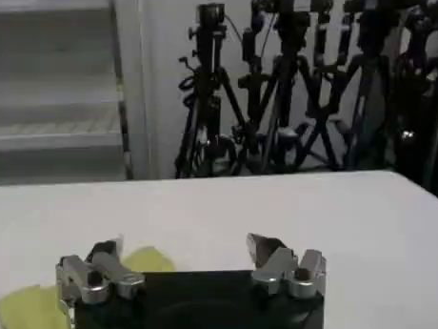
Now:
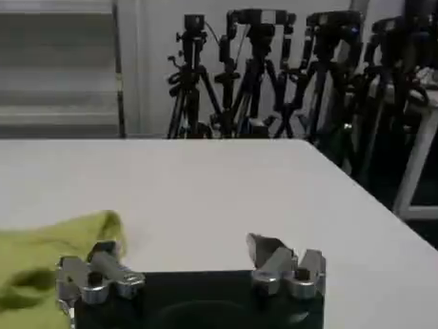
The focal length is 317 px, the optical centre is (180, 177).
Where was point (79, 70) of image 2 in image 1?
[74, 78]
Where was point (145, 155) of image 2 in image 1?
[162, 212]
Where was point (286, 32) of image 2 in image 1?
[321, 21]
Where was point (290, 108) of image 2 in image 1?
[326, 112]
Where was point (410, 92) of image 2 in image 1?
out of view
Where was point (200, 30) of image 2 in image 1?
[218, 24]
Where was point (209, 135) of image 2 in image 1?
[233, 151]
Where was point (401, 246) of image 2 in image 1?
out of view
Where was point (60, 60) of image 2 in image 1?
[51, 67]
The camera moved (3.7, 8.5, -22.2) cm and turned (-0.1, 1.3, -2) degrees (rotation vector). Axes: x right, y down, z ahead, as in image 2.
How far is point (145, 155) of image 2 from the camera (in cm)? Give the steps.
Same point in image 1: (162, 212)
Lens distortion: small
Without the rotation = (162, 212) rotated by (0.1, -1.3, 2) degrees = (154, 211)
Disparity in y = 211 - 155 = 56 px
Pixels from centre = 211 - 177 = 34 px
Depth = (focal length * move down - pixels from centre * move ahead) / disparity = (317 * 8.5 - 34 * (-22.2)) / 56 = (2694.5 - (-754.8)) / 56 = 3449.3 / 56 = 61.6 cm
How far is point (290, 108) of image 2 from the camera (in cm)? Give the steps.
Same point in image 1: (326, 112)
Lens distortion: small
Without the rotation = (326, 112) rotated by (0.1, -1.3, 2) degrees = (320, 117)
Disparity in x = 320 - 290 = 30 px
Pixels from centre = 320 - 180 = 140 px
Depth = (focal length * move right - pixels from centre * move ahead) / disparity = (317 * 3.7 - 140 * (-22.2)) / 30 = (1172.9 - (-3108)) / 30 = 4280.9 / 30 = 142.7 cm
